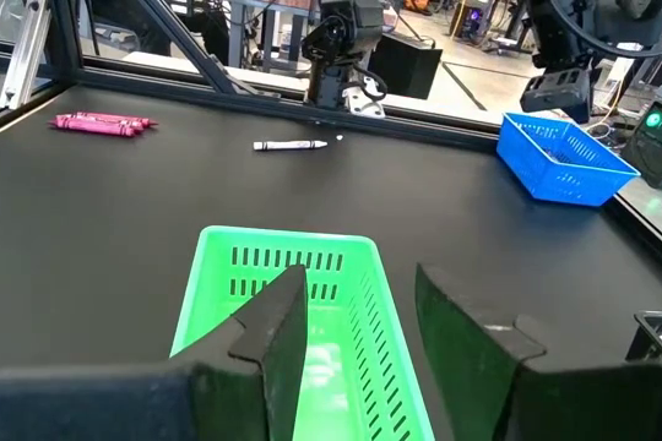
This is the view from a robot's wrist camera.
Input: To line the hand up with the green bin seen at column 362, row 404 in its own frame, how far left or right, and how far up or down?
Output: Right 1.1 cm / down 12.1 cm
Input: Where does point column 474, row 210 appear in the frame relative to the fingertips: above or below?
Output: Above
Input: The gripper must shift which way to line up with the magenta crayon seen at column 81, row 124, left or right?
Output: Left
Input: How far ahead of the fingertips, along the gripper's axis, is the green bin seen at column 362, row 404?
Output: 7.9 cm
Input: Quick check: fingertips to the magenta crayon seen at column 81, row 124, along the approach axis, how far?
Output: 35.1 cm
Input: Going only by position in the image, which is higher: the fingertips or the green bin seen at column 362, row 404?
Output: The fingertips
